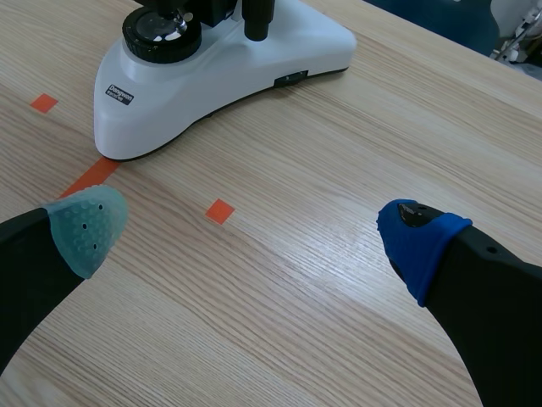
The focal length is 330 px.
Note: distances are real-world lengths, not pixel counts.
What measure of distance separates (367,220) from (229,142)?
157 mm

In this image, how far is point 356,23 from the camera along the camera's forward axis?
0.45 m

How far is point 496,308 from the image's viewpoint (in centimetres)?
7.2

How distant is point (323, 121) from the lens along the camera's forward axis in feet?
1.19

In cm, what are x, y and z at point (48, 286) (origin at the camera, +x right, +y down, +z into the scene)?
(-6.1, 2.3, 8.8)

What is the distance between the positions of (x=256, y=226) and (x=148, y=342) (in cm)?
12.4

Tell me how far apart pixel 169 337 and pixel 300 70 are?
0.944 feet

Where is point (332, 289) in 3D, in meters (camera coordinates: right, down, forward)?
(0.047, 0.074, 0.280)

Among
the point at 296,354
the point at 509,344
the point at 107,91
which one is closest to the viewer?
the point at 509,344

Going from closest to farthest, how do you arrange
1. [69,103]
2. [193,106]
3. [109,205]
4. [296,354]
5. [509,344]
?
[509,344] < [109,205] < [296,354] < [193,106] < [69,103]

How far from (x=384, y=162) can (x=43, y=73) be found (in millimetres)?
371

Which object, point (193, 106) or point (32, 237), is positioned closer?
point (32, 237)

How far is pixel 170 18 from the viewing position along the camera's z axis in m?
0.27

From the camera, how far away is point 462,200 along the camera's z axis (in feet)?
1.11

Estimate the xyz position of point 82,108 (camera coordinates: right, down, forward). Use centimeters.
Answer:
(-19.5, -9.5, 33.1)

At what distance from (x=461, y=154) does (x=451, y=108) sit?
0.227ft

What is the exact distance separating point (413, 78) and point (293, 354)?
35.4cm

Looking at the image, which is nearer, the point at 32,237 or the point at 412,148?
the point at 32,237

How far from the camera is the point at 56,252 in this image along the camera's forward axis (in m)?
0.09

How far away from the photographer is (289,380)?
245 millimetres

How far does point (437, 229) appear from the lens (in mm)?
89

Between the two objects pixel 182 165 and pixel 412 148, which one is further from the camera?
pixel 412 148

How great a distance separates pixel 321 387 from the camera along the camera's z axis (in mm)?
246
